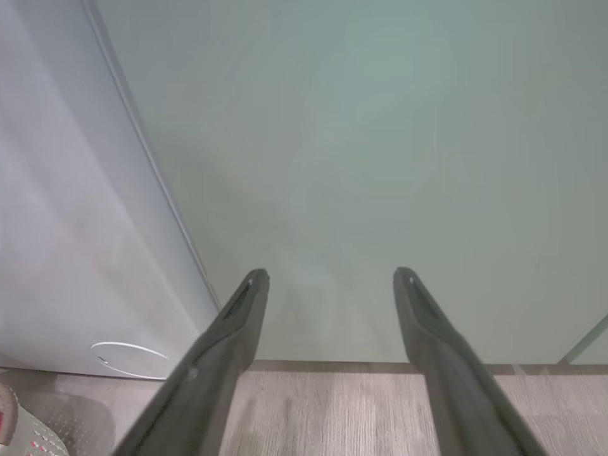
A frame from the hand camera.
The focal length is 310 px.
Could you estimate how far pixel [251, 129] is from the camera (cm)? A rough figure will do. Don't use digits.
Twenty-one centimetres
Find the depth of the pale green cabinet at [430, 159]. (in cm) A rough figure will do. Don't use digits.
Twenty-one centimetres
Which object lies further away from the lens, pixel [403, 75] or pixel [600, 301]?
Pixel [600, 301]
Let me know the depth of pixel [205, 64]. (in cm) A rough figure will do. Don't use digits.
Nineteen centimetres
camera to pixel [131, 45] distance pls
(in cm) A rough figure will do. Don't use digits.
Nineteen centimetres
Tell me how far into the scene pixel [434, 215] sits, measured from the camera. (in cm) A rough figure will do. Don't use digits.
Twenty-four centimetres
